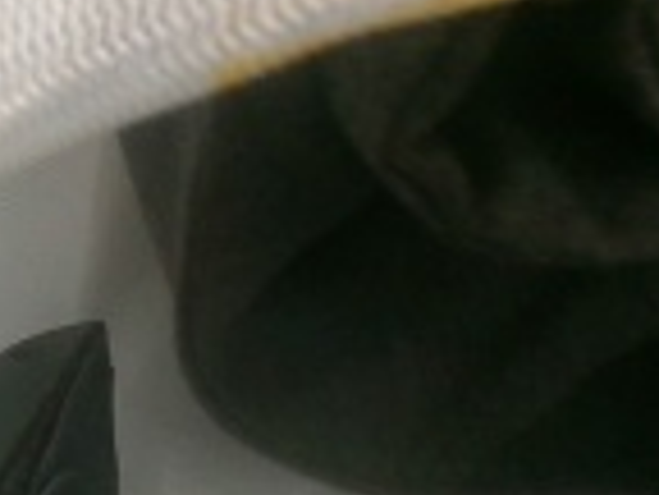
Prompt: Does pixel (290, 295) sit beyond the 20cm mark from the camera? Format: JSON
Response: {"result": false}

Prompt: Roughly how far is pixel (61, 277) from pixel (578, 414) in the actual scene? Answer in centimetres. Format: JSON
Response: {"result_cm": 5.7}

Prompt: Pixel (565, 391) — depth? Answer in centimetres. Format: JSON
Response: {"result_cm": 9.9}

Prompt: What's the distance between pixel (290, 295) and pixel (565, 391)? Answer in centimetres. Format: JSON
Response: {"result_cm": 2.9}

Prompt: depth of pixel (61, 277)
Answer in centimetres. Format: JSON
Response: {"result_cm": 11.0}

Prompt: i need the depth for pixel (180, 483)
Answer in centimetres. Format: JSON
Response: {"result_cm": 10.1}

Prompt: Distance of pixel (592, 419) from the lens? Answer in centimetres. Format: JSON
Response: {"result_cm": 9.9}

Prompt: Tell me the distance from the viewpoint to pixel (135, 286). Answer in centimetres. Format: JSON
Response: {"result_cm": 11.0}

